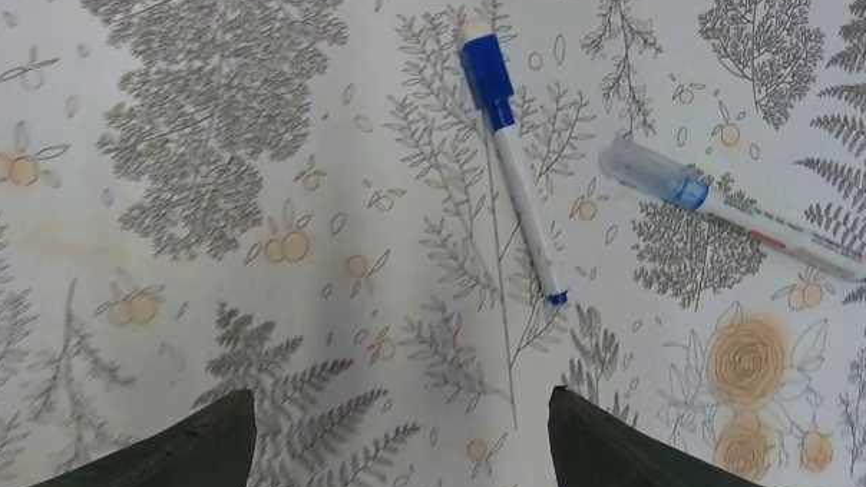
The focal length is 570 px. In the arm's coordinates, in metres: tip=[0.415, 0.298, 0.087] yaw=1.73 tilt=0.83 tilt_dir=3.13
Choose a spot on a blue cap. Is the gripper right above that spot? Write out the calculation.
Blue cap: pixel (482, 55)
Going straight down, the gripper lands at: (370, 369)
Offset right in the image ≈ 0.040 m
Offset up in the image ≈ 0.116 m
Image right, in the arm's axes = (cos(yaw), sin(yaw)) = (cos(1.73), sin(1.73)) = (-0.159, 0.987)
Image up, in the arm's axes = (-sin(yaw), cos(yaw)) = (-0.987, -0.159)
Move = offset right × image right + offset up × image up = 0.040 × (-0.159, 0.987) + 0.116 × (-0.987, -0.159) = (-0.121, 0.021) m
Goal = tip + move = (0.415, 0.298) + (-0.121, 0.021) = (0.294, 0.319) m
Length of the move = √((-0.121)² + 0.021²) = 0.123 m
Lined up (within 0.02 m)? 0.123 ≥ 0.02, so no
